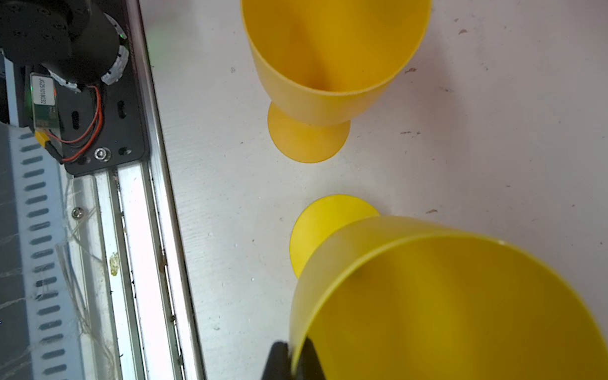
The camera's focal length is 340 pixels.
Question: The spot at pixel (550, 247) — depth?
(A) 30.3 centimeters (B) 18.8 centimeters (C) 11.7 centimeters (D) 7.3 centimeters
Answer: A

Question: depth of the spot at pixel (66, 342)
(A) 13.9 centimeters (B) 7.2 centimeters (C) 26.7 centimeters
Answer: C

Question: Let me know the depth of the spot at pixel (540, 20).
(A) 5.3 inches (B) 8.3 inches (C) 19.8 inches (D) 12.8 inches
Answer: D

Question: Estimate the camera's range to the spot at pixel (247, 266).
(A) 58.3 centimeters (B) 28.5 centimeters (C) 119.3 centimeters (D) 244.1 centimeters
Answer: B

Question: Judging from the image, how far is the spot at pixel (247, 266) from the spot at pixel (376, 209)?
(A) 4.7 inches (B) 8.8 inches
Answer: A

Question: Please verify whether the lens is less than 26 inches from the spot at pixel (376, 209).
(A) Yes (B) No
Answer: A

